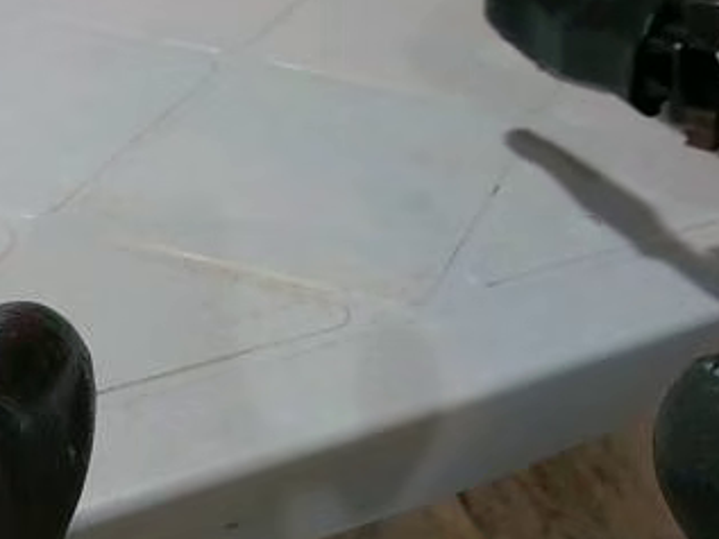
Which is closer to where the photo was taken from, the surface at 10,374 or the surface at 534,232?
The surface at 10,374.
the surface at 432,195 further than 560 millimeters from cam
Nope.
Which sits in front relative to the camera, the surface at 280,519 or the surface at 667,177?
The surface at 280,519.
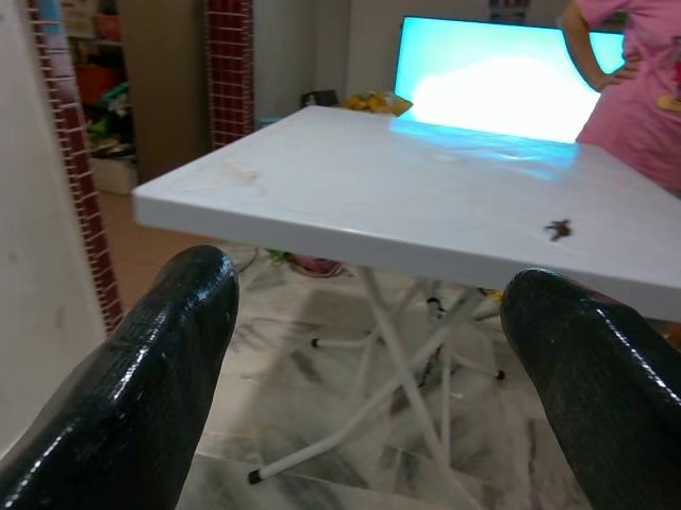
Which is closer to where the photo was taken from, the surface at 187,274 or the surface at 65,307?
The surface at 187,274.
the surface at 112,353 further than 50 millimeters from cam
Yep.
Which sits in front relative to the camera, the surface at 588,166 or the surface at 527,253?
The surface at 527,253.
